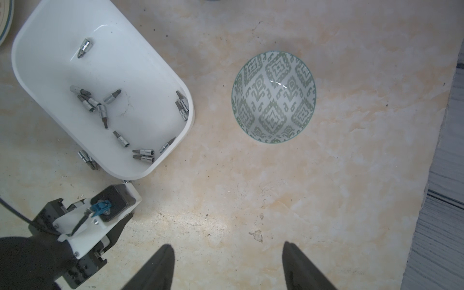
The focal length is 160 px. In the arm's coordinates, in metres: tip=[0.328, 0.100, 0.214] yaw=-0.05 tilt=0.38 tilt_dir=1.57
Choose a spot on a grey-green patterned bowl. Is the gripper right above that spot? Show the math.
Grey-green patterned bowl: pixel (274, 86)
Where the gripper would land: (231, 173)
Gap right in the image ~ 0.069 m
Gap up in the image ~ 0.141 m
Image right, in the arm's axes = (cos(yaw), sin(yaw)) = (cos(-0.05), sin(-0.05)) = (0.999, -0.050)
Image up, in the arm's axes = (-sin(yaw), cos(yaw)) = (0.050, 0.999)
Move = gap right * image right + gap up * image up = 0.069 * (0.999, -0.050) + 0.141 * (0.050, 0.999) = (0.076, 0.137) m
Target = tip + move = (0.328, 0.100) + (0.076, 0.137) = (0.404, 0.237) m
Length of the move = sqrt(0.076**2 + 0.137**2) = 0.157 m
Lined up (within 0.02 m)? 0.157 >= 0.02, so no
